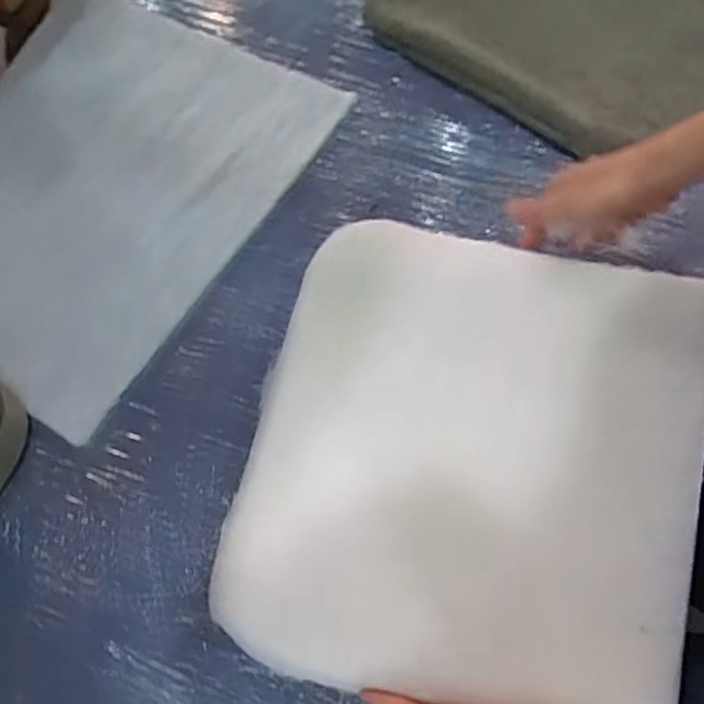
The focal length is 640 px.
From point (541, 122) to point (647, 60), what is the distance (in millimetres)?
159

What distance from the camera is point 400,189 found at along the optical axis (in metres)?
0.85

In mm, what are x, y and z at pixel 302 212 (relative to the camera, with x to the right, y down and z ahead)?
(-65, -156, 814)

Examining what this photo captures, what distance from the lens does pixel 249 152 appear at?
85.5 cm

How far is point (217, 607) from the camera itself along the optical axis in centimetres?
53.2

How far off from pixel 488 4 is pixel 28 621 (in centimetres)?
93.3

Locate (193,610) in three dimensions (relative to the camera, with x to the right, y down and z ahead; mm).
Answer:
(-155, 252, 579)

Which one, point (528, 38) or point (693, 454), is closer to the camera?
point (693, 454)

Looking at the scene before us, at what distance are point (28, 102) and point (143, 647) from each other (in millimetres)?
701

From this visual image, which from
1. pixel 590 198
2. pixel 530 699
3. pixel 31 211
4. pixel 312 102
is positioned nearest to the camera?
pixel 530 699

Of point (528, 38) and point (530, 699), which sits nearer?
point (530, 699)

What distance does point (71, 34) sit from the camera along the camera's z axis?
37.49 inches

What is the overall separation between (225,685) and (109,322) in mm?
423

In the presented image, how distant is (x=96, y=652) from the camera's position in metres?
0.56

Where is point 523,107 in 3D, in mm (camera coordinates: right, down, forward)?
(208, -291, 901)

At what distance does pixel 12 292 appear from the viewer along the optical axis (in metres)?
0.73

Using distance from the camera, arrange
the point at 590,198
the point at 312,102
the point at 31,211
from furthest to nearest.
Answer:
the point at 312,102 > the point at 31,211 > the point at 590,198

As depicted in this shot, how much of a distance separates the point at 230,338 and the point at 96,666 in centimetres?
37.4

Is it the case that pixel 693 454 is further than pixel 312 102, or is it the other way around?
pixel 312 102

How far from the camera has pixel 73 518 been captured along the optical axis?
619mm

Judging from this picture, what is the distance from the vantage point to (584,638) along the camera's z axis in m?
0.51

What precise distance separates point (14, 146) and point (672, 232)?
814 millimetres

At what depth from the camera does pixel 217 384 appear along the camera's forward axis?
70.6 cm
